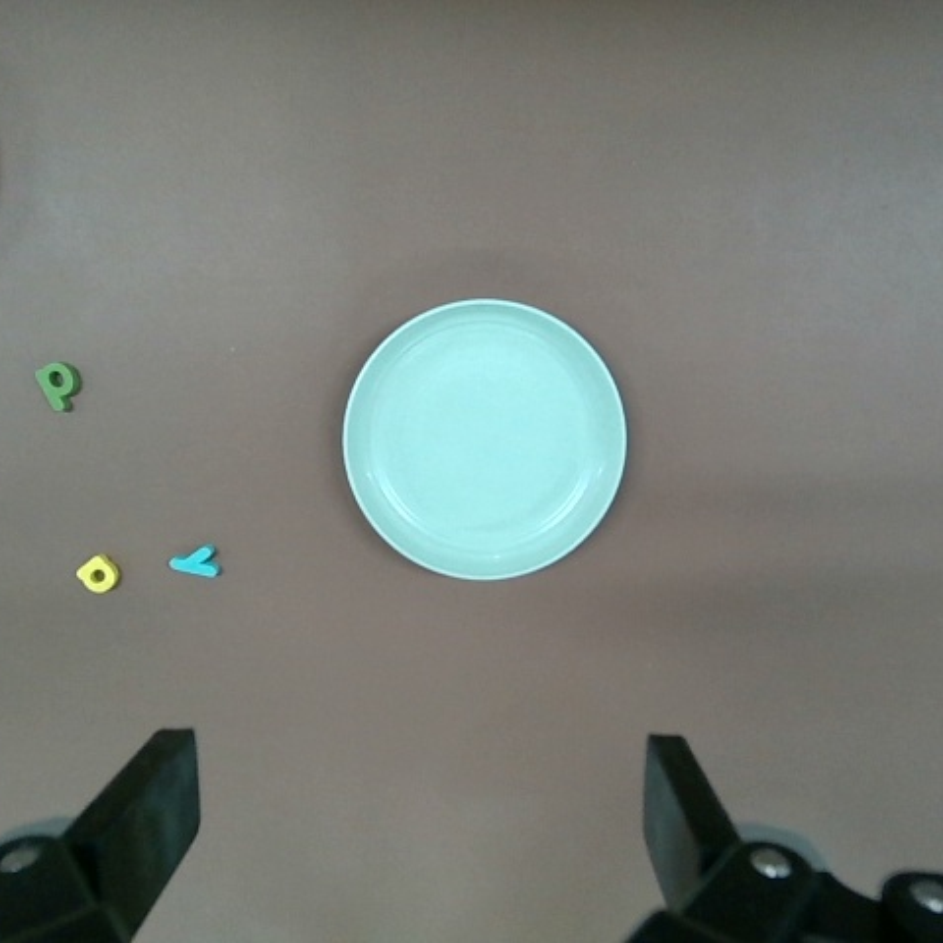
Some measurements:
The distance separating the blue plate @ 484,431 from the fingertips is 401 millimetres.
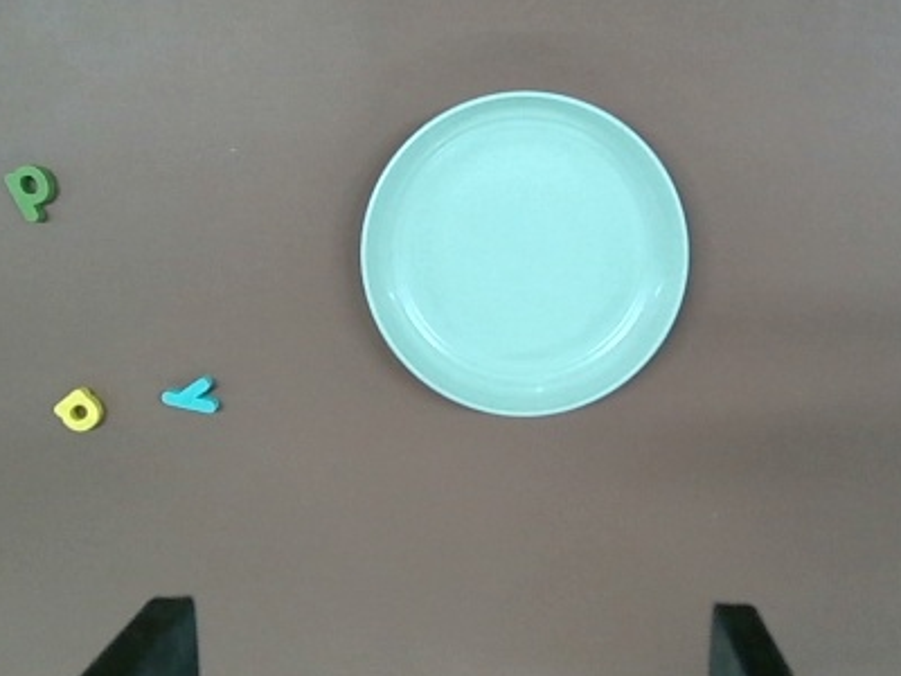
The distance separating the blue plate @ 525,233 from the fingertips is 399 millimetres.
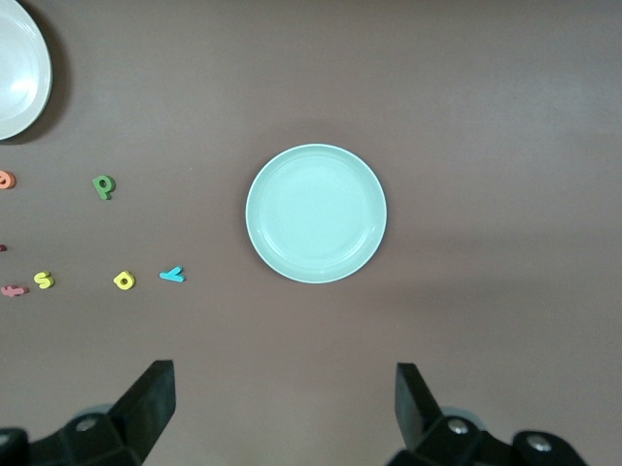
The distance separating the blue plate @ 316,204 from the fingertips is 400 millimetres.
